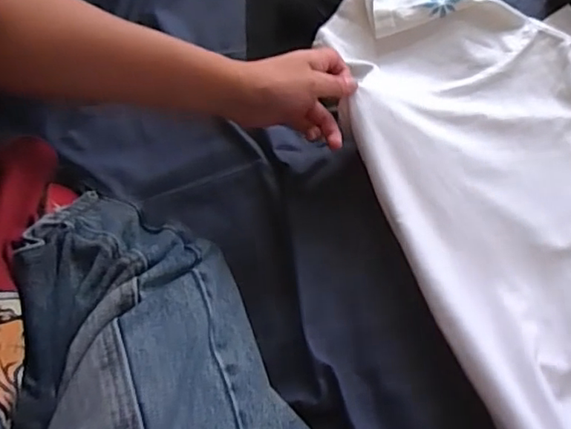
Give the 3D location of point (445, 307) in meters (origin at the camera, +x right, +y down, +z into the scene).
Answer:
(0.145, 0.084, 0.469)

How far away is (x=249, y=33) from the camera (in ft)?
2.053

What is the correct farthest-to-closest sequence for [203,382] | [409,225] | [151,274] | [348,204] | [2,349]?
1. [348,204]
2. [409,225]
3. [151,274]
4. [203,382]
5. [2,349]

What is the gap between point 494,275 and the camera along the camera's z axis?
49.8cm

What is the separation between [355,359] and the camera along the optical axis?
1.668 ft

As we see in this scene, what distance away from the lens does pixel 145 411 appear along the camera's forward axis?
1.144 ft

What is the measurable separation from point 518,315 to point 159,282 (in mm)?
321

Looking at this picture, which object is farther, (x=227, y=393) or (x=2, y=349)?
(x=227, y=393)

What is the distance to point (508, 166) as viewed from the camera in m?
0.528

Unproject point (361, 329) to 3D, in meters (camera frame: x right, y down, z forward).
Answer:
(0.076, 0.113, 0.522)

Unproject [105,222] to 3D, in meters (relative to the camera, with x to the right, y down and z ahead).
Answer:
(-0.128, 0.007, 0.429)

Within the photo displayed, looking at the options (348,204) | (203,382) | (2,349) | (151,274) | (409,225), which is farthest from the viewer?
(348,204)

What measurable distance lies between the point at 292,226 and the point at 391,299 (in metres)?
0.127

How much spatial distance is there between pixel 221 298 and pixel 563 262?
0.324m

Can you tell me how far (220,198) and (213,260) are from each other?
4.98 inches

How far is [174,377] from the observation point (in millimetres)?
365

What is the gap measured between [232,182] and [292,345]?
184 mm

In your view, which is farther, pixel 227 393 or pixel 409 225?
pixel 409 225

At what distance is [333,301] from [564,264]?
0.757ft

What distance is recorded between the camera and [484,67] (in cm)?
56.9

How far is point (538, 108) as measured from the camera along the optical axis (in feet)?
1.780

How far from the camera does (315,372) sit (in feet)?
1.668

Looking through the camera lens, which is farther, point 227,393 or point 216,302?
point 216,302
